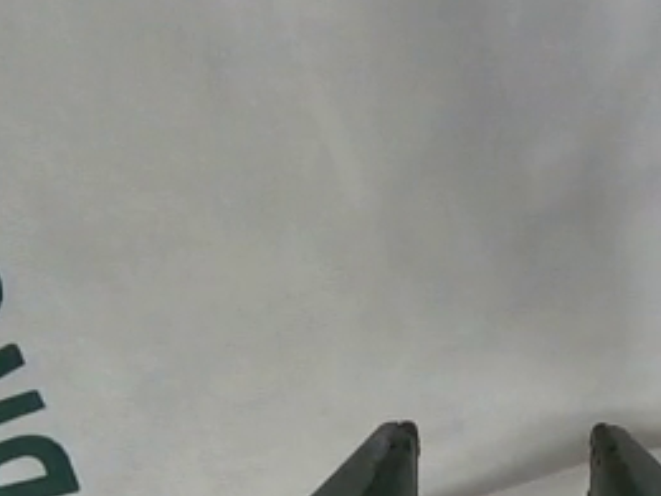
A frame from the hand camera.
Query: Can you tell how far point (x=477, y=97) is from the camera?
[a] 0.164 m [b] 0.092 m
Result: a
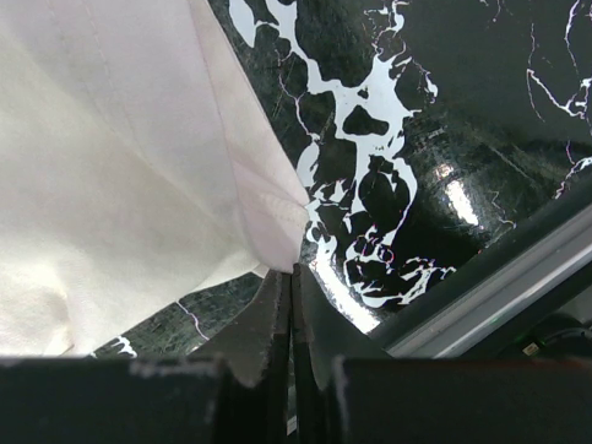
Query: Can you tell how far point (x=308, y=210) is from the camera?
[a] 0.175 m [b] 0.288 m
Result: a
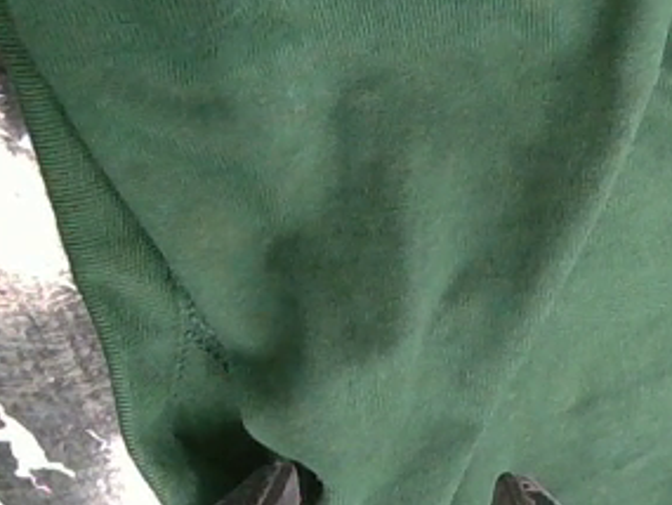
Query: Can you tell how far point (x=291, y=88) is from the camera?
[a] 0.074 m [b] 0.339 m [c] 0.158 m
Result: c
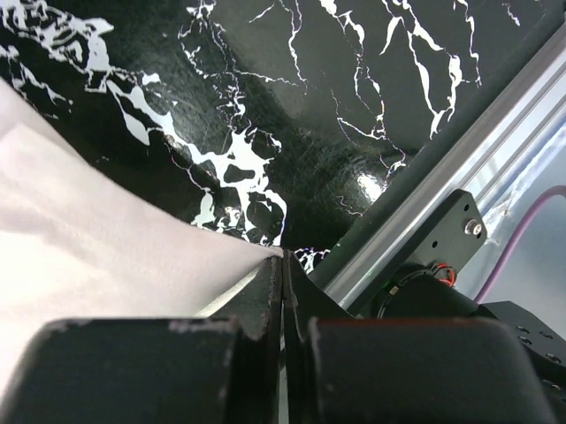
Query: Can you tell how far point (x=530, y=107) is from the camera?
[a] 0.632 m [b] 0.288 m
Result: b
